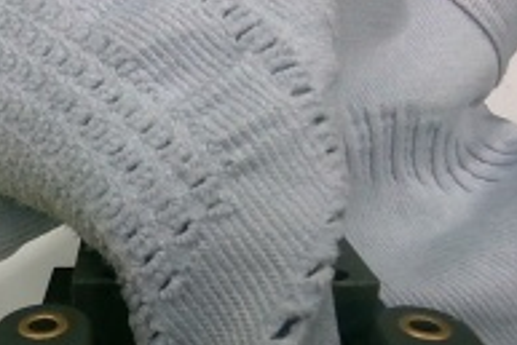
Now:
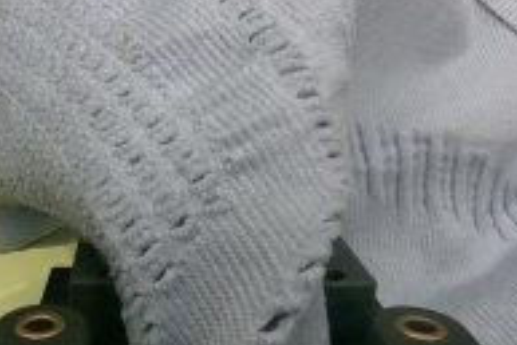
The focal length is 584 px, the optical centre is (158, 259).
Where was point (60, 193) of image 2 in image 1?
moved
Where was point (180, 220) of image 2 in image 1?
moved
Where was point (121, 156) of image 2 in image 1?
moved
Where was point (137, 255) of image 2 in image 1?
moved
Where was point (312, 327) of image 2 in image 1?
moved
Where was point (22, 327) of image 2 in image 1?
on the gripper
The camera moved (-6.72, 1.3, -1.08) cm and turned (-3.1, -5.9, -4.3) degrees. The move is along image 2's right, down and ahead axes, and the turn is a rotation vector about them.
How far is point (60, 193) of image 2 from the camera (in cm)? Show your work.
Same point in image 1: it moved, so can't triangulate
Depth ≈ 8.5 cm
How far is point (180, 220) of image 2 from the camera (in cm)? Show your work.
Same point in image 1: it moved, so can't triangulate
Depth ≈ 7.7 cm
